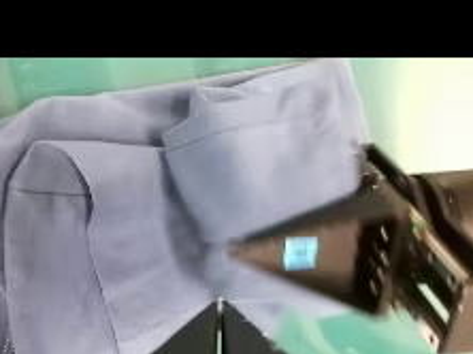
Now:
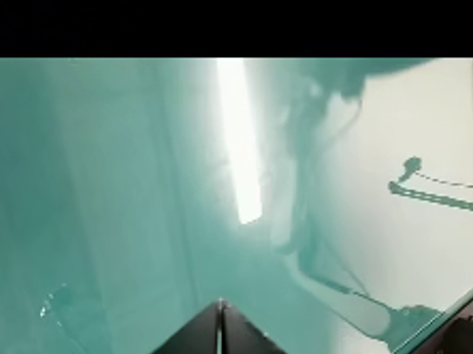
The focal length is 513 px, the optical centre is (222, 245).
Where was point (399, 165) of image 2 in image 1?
out of view
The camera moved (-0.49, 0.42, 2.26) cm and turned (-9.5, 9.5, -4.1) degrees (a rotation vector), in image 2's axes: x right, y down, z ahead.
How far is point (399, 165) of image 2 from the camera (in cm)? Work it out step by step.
Match in image 1: out of view, so can't triangulate
Depth ≈ 63.4 cm
